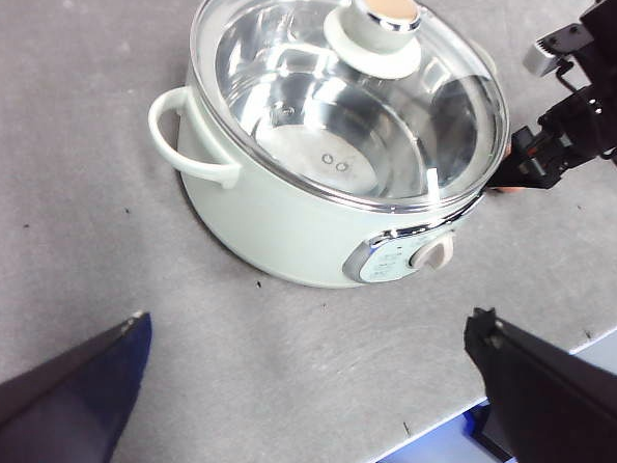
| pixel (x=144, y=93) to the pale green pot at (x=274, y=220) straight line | 234 millimeters |
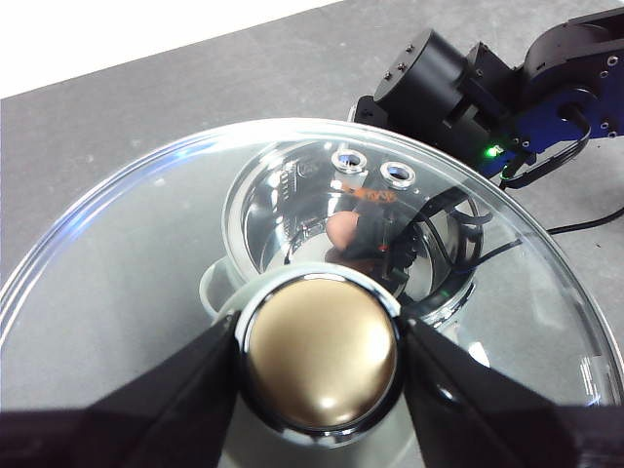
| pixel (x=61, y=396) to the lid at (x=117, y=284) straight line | 124 millimeters |
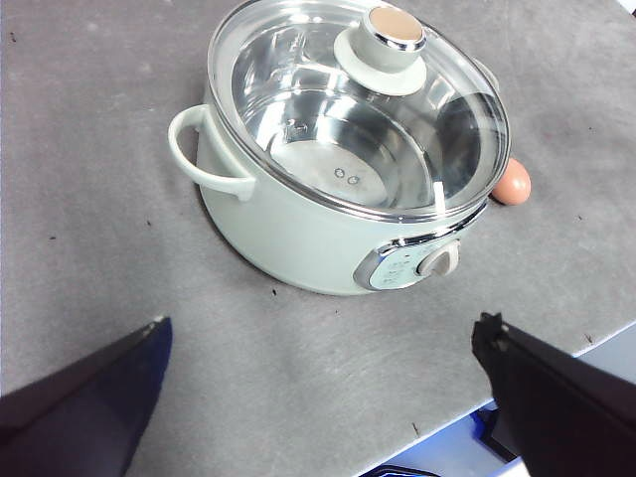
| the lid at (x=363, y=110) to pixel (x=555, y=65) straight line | 434 millimeters |
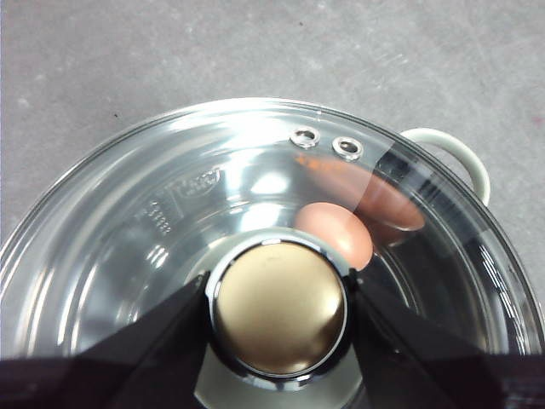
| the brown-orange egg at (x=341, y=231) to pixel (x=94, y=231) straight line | 132 millimeters |
